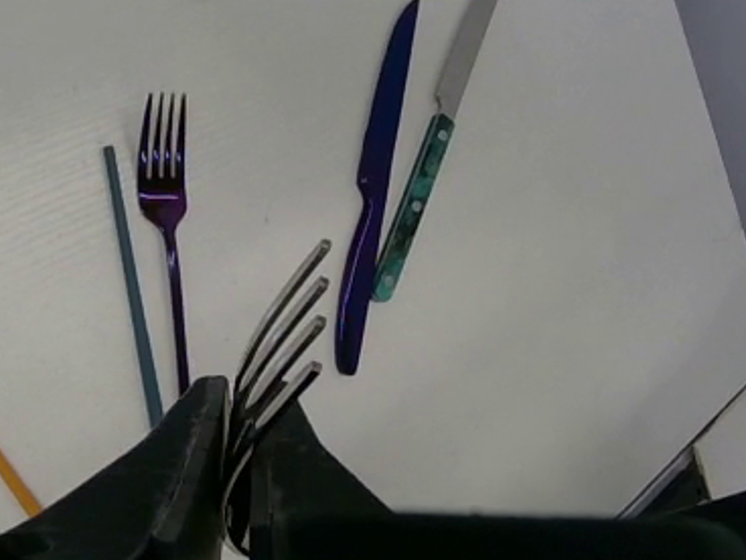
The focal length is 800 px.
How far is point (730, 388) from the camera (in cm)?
59.6
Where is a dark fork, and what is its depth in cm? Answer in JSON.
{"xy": [163, 197], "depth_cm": 36.6}
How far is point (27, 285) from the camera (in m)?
0.335
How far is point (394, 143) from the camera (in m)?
0.432
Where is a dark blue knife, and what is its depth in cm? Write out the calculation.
Position in the image: (388, 100)
Opposite edges: (342, 371), (400, 15)
Span in pixels = sqrt((400 - 342)**2 + (371 - 15)**2) = 361 px
True span ~ 19.9 cm
Depth = focal length * true span / span in pixels = 800 * 19.9 / 361 = 44.1 cm
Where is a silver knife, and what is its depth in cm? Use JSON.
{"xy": [473, 25], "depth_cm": 46.7}
